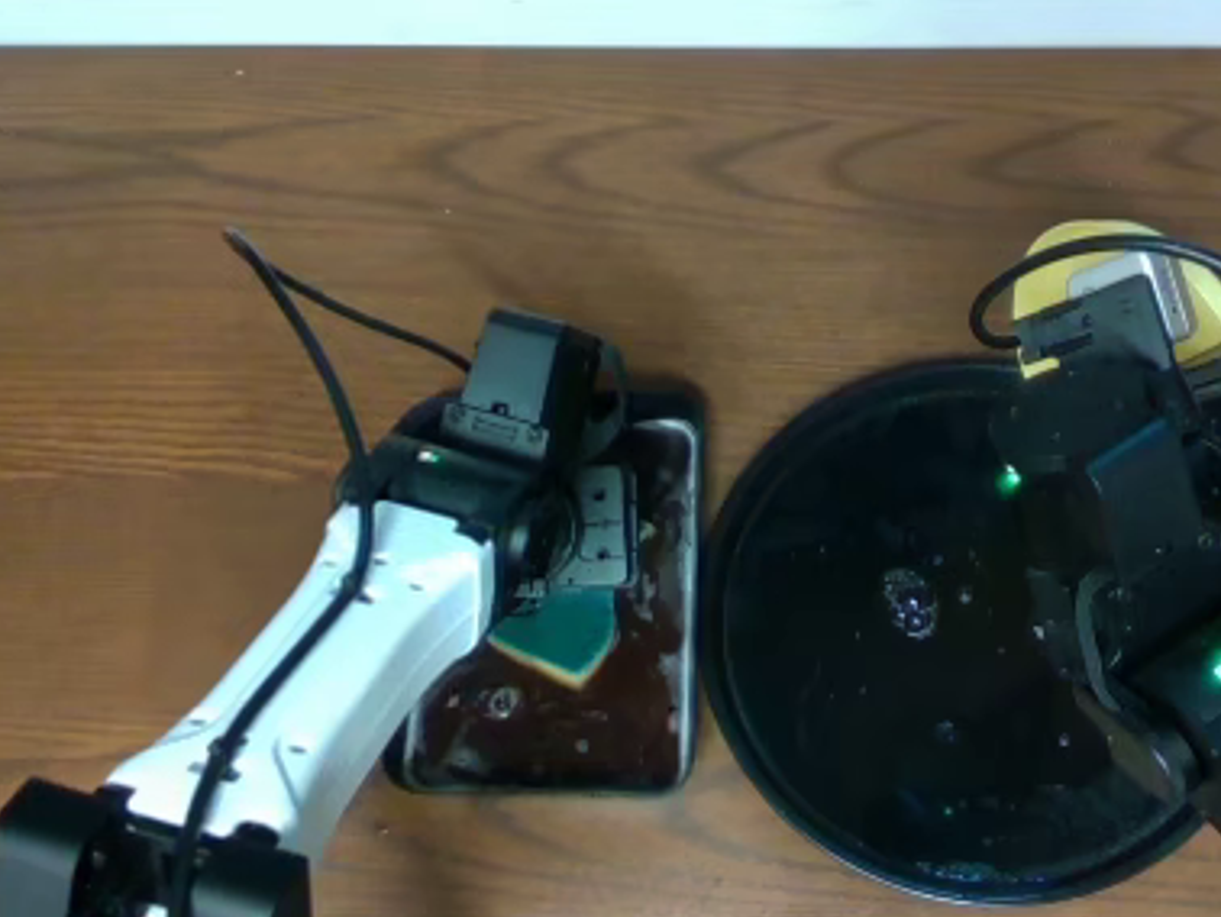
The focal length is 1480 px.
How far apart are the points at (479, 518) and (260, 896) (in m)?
0.202
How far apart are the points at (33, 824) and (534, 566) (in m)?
0.247
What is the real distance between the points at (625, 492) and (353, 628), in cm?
27.5
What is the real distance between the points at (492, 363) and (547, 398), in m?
0.029
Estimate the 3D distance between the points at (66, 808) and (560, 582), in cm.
36.7
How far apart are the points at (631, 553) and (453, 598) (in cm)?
24.0
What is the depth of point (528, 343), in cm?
66.1
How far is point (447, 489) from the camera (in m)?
0.601
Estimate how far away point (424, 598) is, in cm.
55.2
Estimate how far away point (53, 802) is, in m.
0.441
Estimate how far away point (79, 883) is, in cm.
47.2
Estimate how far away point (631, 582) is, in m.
0.803
